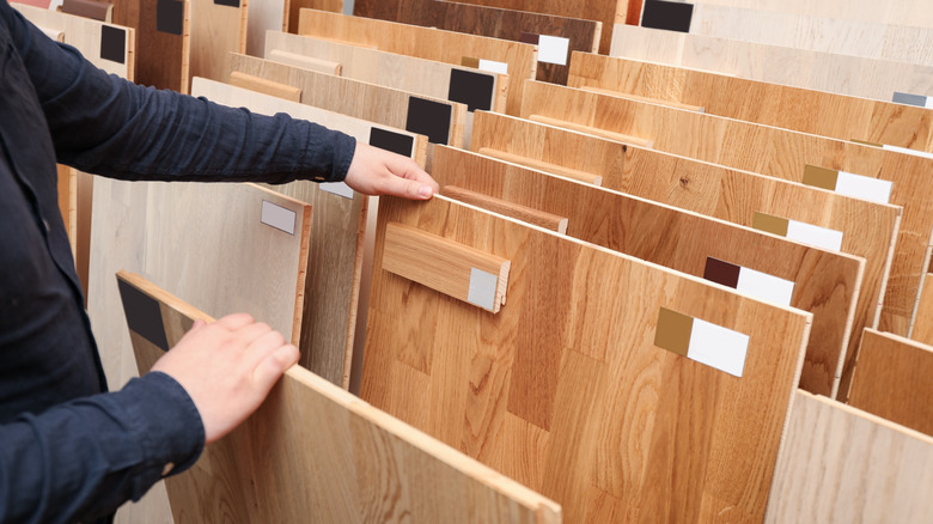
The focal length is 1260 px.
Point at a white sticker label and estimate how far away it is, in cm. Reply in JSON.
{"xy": [718, 347], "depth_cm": 136.9}
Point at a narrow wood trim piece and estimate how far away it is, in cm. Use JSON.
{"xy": [543, 166], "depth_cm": 183.0}
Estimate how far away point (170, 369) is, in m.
1.19
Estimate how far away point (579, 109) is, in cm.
208.4
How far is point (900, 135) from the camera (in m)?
1.96
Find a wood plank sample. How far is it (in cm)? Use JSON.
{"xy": [682, 248], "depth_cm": 152.7}
